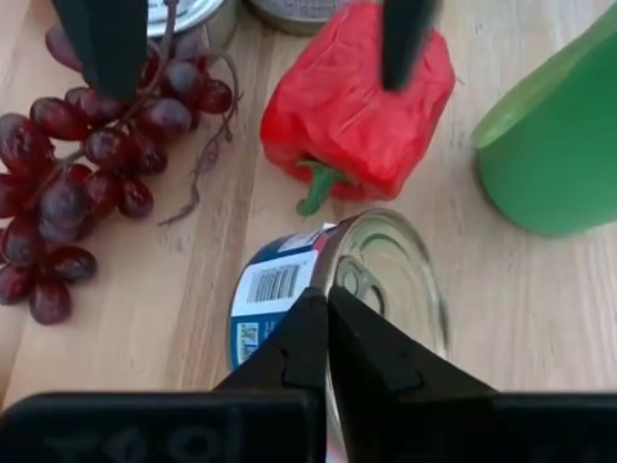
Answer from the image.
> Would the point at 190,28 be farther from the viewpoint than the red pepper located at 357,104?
yes
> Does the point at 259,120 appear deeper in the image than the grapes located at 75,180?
yes
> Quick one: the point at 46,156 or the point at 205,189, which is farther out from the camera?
the point at 205,189
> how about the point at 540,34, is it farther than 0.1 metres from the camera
yes
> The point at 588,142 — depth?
0.155 metres
